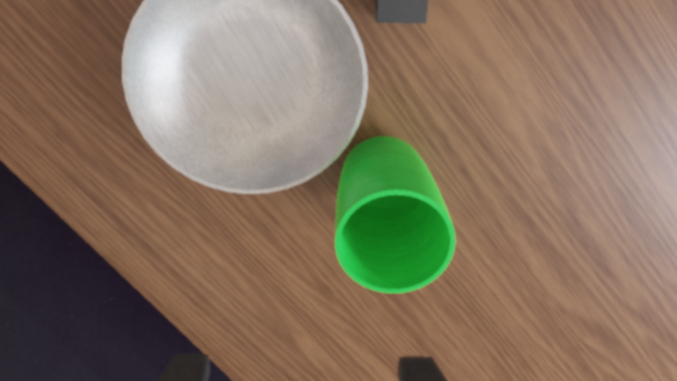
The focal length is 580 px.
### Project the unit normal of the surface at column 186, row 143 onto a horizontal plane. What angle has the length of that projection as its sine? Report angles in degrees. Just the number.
47

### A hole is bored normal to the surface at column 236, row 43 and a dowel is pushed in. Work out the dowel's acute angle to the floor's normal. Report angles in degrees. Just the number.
0

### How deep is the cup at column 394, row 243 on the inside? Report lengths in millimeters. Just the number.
100

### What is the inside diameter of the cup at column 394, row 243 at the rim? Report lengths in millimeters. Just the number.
69

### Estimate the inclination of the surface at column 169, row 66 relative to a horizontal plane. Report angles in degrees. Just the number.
35

